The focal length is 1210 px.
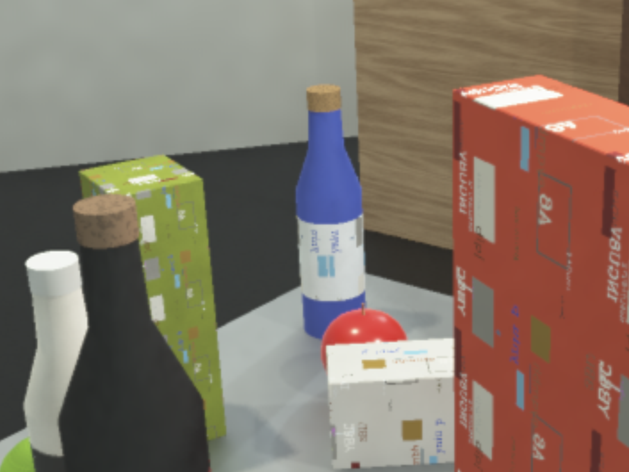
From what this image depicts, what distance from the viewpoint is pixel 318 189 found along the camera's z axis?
3.518 ft

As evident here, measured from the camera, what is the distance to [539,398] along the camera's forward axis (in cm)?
62.5

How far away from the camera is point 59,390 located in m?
0.721

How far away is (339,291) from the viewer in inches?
43.42

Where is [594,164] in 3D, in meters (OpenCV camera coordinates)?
(0.126, -0.032, 0.542)

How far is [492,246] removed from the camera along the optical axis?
2.101 ft

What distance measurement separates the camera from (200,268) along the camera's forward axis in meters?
0.911

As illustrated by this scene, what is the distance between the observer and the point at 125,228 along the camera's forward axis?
0.584 metres

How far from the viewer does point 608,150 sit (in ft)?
1.759

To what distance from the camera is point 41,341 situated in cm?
72.2
